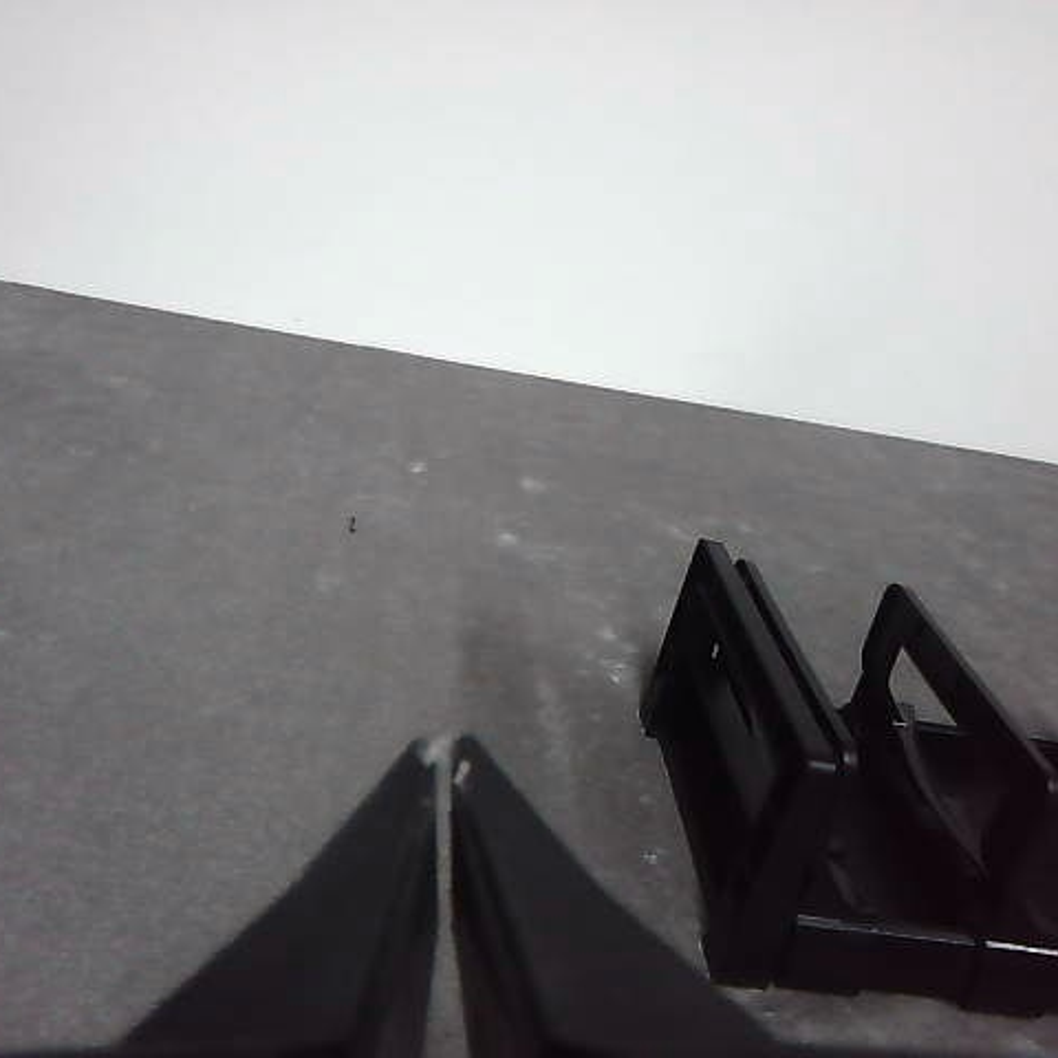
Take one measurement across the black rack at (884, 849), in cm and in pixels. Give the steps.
Actual size ≈ 12.2 cm
Edges: (873, 989), (914, 597)
Apparent size = sqrt((914 - 873)^2 + (989 - 597)^2) = 394 px
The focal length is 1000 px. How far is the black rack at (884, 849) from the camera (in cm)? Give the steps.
Depth = focal length * actual size / apparent size = 1000 * 12.2 / 394 = 31.0 cm
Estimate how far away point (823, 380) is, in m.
0.721
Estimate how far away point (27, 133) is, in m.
0.657
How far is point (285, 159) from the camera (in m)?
0.659
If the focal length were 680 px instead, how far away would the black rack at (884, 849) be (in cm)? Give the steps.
Depth = focal length * actual size / apparent size = 680 * 12.2 / 394 = 21.1 cm
